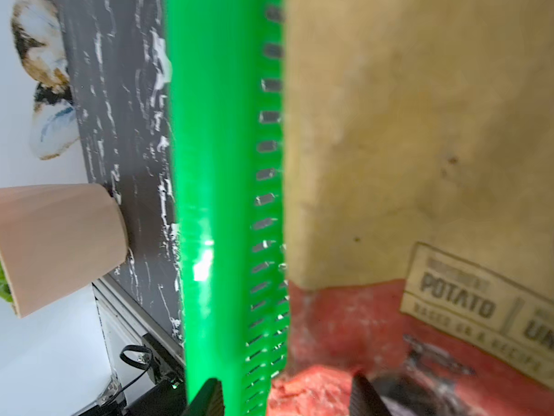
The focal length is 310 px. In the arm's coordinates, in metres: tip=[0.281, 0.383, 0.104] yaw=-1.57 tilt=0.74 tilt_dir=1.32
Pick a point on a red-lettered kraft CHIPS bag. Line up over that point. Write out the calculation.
Red-lettered kraft CHIPS bag: pixel (512, 118)
Spot straight below the gripper: (327, 355)
Error right in the image ≈ 0.041 m
Error up in the image ≈ 0.076 m
Image right, in the arm's axes = (cos(yaw), sin(yaw)) = (cos(-1.57), sin(-1.57)) = (0.001, -1.000)
Image up, in the arm's axes = (-sin(yaw), cos(yaw)) = (1.000, 0.001)
Move = error right × image right + error up × image up = 0.041 × (0.001, -1.000) + 0.076 × (1.000, 0.001) = (0.076, -0.041) m
Goal = tip + move = (0.281, 0.383) + (0.076, -0.041) = (0.357, 0.342) m
Distance to move = √(0.076² + (-0.041)²) = 0.086 m
Lined up before moving (within 0.02 m)? 0.086 ≥ 0.02, so no
